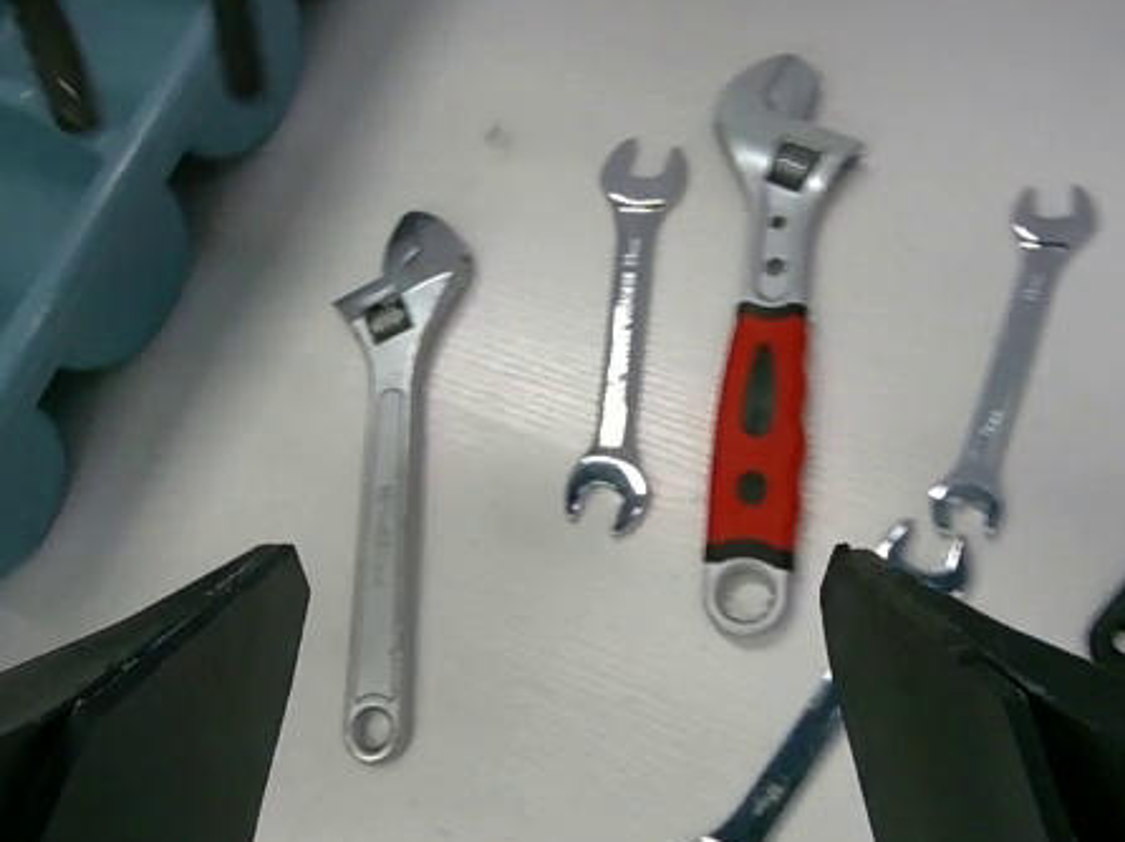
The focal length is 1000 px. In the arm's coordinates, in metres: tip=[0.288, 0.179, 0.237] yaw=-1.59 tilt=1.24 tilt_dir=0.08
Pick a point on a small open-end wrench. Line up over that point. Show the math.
Small open-end wrench: pixel (788, 782)
Where the gripper would land: (743, 710)
Offset right in the image: about 0.014 m
Offset up in the image: about -0.025 m
Image right, in the arm's axes = (cos(yaw), sin(yaw)) = (cos(-1.59), sin(-1.59)) = (-0.019, -1.000)
Image up, in the arm's axes = (-sin(yaw), cos(yaw)) = (1.000, -0.019)
Move = offset right * image right + offset up * image up = 0.014 * (-0.019, -1.000) + (-0.025) * (1.000, -0.019) = (-0.025, -0.014) m
Target = tip + move = (0.288, 0.179) + (-0.025, -0.014) = (0.263, 0.165) m
Length of the move = sqrt((-0.025)^2 + (-0.014)^2) = 0.029 m
Lined up before moving (within 0.02 m)? 0.029 >= 0.02, so no
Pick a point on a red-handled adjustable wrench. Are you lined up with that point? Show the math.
Red-handled adjustable wrench: pixel (763, 409)
Where the gripper would land: (743, 710)
Offset right in the image: about 0.016 m
Offset up in the image: about 0.109 m
Image right, in the arm's axes = (cos(yaw), sin(yaw)) = (cos(-1.59), sin(-1.59)) = (-0.019, -1.000)
Image up, in the arm's axes = (-sin(yaw), cos(yaw)) = (1.000, -0.019)
Move = offset right * image right + offset up * image up = 0.016 * (-0.019, -1.000) + 0.109 * (1.000, -0.019) = (0.109, -0.018) m
Target = tip + move = (0.288, 0.179) + (0.109, -0.018) = (0.397, 0.161) m
Length of the move = sqrt(0.109^2 + (-0.018)^2) = 0.110 m
Lined up (within 0.02 m)? 0.110 >= 0.02, so no
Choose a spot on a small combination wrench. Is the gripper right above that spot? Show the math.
Small combination wrench: pixel (621, 359)
Where the gripper would land: (743, 710)
Offset right in the image: about -0.041 m
Offset up in the image: about 0.144 m
Image right, in the arm's axes = (cos(yaw), sin(yaw)) = (cos(-1.59), sin(-1.59)) = (-0.019, -1.000)
Image up, in the arm's axes = (-sin(yaw), cos(yaw)) = (1.000, -0.019)
Move = offset right * image right + offset up * image up = -0.041 * (-0.019, -1.000) + 0.144 * (1.000, -0.019) = (0.145, 0.038) m
Target = tip + move = (0.288, 0.179) + (0.145, 0.038) = (0.433, 0.217) m
Length of the move = sqrt(0.145^2 + 0.038^2) = 0.150 m
Lined up (within 0.02 m)? 0.150 >= 0.02, so no
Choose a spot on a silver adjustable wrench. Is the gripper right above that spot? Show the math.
Silver adjustable wrench: pixel (384, 510)
Where the gripper would land: (743, 710)
Offset right in the image: about -0.144 m
Offset up in the image: about 0.085 m
Image right, in the arm's axes = (cos(yaw), sin(yaw)) = (cos(-1.59), sin(-1.59)) = (-0.019, -1.000)
Image up, in the arm's axes = (-sin(yaw), cos(yaw)) = (1.000, -0.019)
Move = offset right * image right + offset up * image up = -0.144 * (-0.019, -1.000) + 0.085 * (1.000, -0.019) = (0.088, 0.142) m
Target = tip + move = (0.288, 0.179) + (0.088, 0.142) = (0.376, 0.321) m
Length of the move = sqrt(0.088^2 + 0.142^2) = 0.167 m
Lined up (within 0.02 m)? 0.167 >= 0.02, so no
